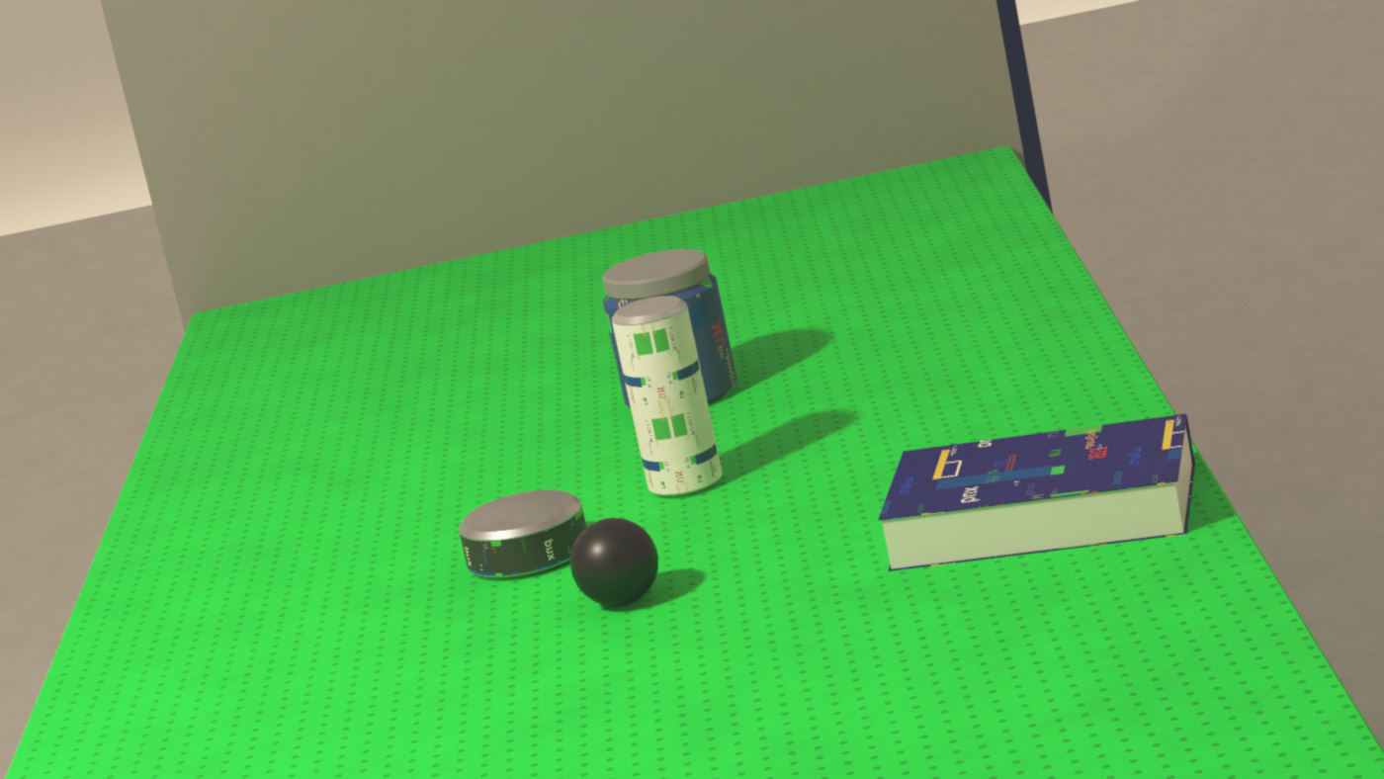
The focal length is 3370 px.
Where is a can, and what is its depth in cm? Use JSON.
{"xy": [667, 396], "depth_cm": 231.8}
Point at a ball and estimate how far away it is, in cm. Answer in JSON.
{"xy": [614, 562], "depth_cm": 212.6}
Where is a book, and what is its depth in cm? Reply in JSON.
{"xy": [1040, 492], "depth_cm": 209.6}
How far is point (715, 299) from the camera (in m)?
2.535
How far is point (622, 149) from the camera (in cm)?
313.1
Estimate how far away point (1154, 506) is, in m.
2.075
